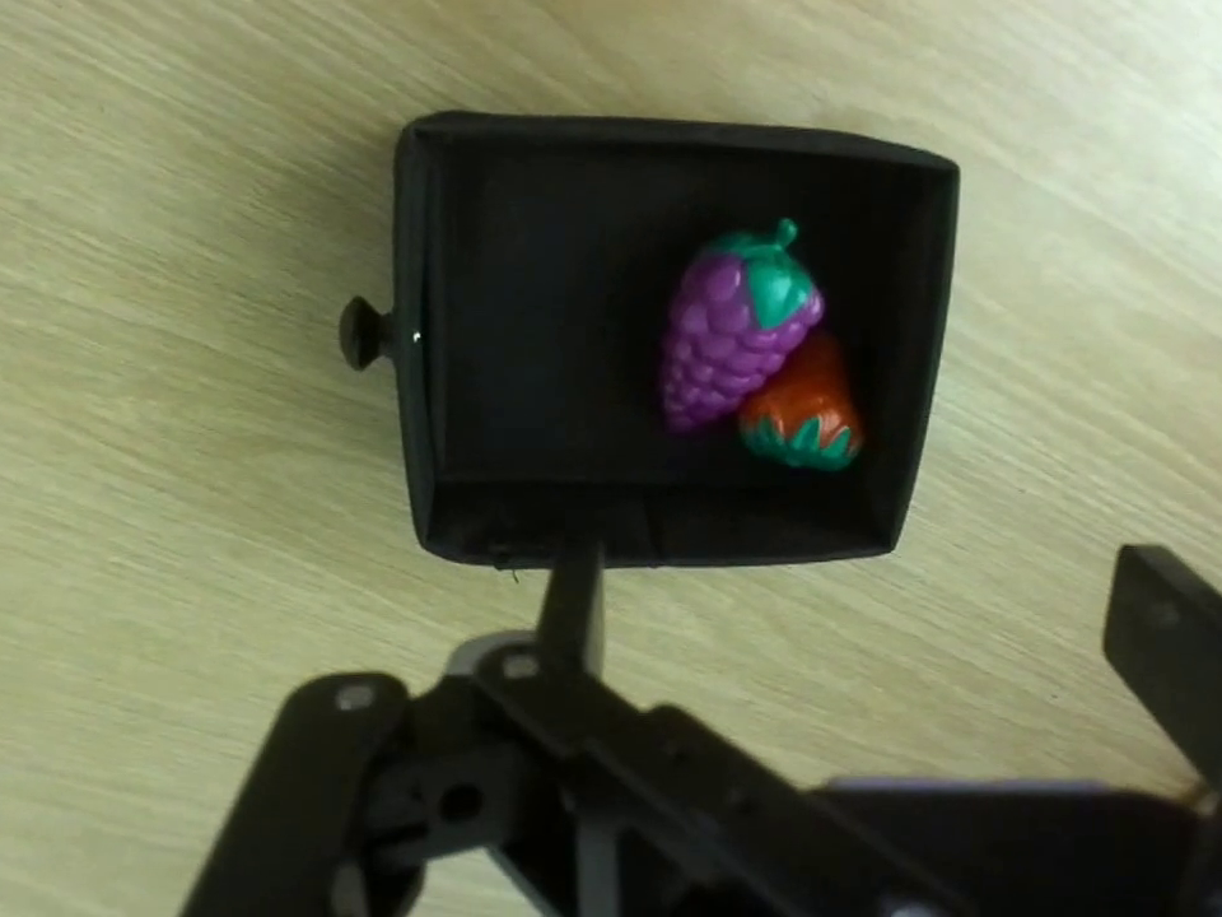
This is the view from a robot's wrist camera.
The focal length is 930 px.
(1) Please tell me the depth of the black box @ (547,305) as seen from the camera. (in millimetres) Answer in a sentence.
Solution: In camera coordinates, the black box @ (547,305) has a depth of 338 millimetres.
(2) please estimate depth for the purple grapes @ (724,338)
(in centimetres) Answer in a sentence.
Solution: The z-distance from the camera to the purple grapes @ (724,338) is 30.5 centimetres.
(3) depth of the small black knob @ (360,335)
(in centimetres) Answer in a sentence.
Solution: The estimated depth of the small black knob @ (360,335) from the camera is 30.1 centimetres.
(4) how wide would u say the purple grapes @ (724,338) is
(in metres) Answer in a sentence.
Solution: The real-world width of the purple grapes @ (724,338) is close to 0.057 metres.
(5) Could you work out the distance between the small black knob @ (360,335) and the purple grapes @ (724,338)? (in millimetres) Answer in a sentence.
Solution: A string stretched from the small black knob @ (360,335) to the purple grapes @ (724,338) would measure 117 millimetres.
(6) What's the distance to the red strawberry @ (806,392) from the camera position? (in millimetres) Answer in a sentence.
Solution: In this image, the depth of the red strawberry @ (806,392) is roughly 320 millimetres.
